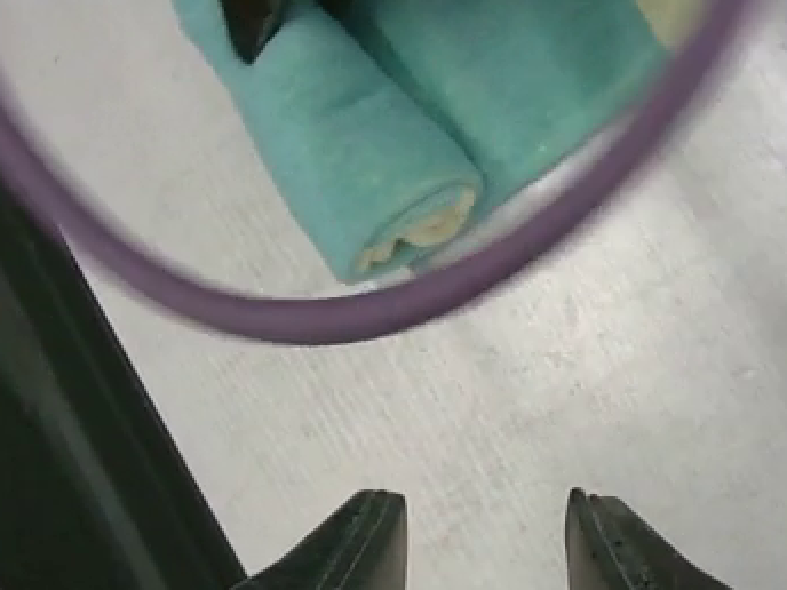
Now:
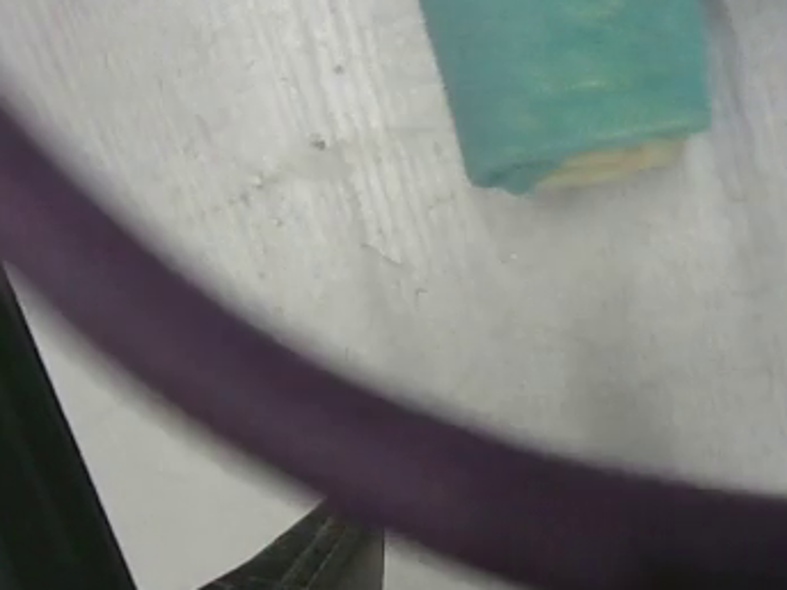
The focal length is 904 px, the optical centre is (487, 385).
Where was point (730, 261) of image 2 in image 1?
[637, 258]
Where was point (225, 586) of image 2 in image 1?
on the gripper
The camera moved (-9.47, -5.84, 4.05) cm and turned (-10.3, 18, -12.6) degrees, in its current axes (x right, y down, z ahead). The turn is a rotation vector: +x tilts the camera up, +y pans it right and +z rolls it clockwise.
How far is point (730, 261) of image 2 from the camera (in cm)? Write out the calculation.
Match in image 1: (637, 258)
Lens distortion: small
Corrected for the turn = (637, 258) rotated by (10.3, -18, 12.6) degrees = (396, 94)
Disparity in x = 396 − 730 = -334 px
Pixels from centre = 396 − 487 = -91 px
Depth = (focal length × move right − pixels from centre × move ahead) / disparity = (904 × (-9.47) − (-91) × 4.05) / (-334) = (-8560.88 − (-368.55)) / (-334) = -8192.33 / (-334) = 24.5 cm
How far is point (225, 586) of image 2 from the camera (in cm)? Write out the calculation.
Match in image 1: it moves with the camera, so can't triangulate
Depth by eye ≈ 9.9 cm
